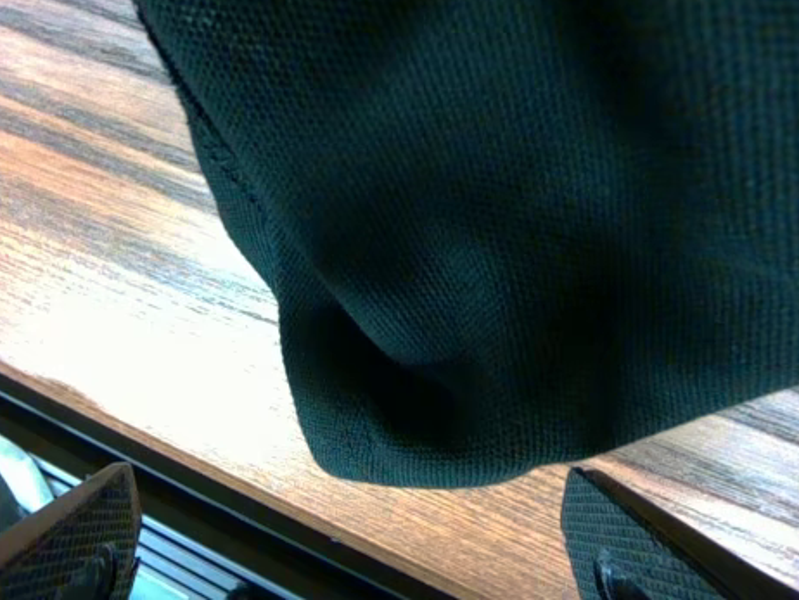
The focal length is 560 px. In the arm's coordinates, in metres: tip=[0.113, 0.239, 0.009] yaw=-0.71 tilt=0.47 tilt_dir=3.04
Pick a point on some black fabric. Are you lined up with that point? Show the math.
Black fabric: pixel (566, 185)
Where the gripper would land: (370, 474)
Offset right in the image ≈ 0.020 m
Offset up in the image ≈ 0.052 m
Image right, in the arm's axes = (cos(yaw), sin(yaw)) = (cos(-0.71), sin(-0.71)) = (0.758, -0.652)
Image up, in the arm's axes = (-sin(yaw), cos(yaw)) = (0.652, 0.758)
Move = offset right × image right + offset up × image up = 0.020 × (0.758, -0.652) + 0.052 × (0.652, 0.758) = (0.049, 0.026) m
New position = tip + move = (0.113, 0.239) + (0.049, 0.026) = (0.162, 0.265) m
Length of the move = √(0.049² + 0.026²) = 0.055 m
Lined up (within 0.02 m)? 0.055 ≥ 0.02, so no
